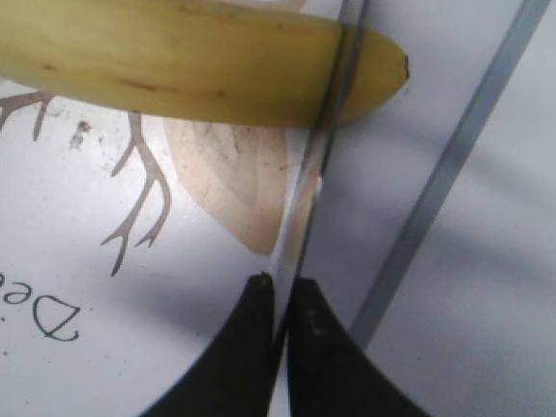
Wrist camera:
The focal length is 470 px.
Q: distance between the spot at (68, 224) and the spot at (532, 187), in meters? 0.162
What is the distance between the camera and the spot at (203, 138), in meters? 0.159
What's the distance between the spot at (317, 258) and the spot at (203, 138), in meters? 0.058
Which is nearest the camera out of the spot at (189, 45) and the spot at (532, 187)? spot at (189, 45)
distance camera the spot at (231, 240)
In meters, please. 0.167
I'd like the distance from the camera to the spot at (89, 290). In meters, please. 0.167
Determine the distance from the spot at (231, 240) to the spot at (189, 45). In meters, please. 0.073
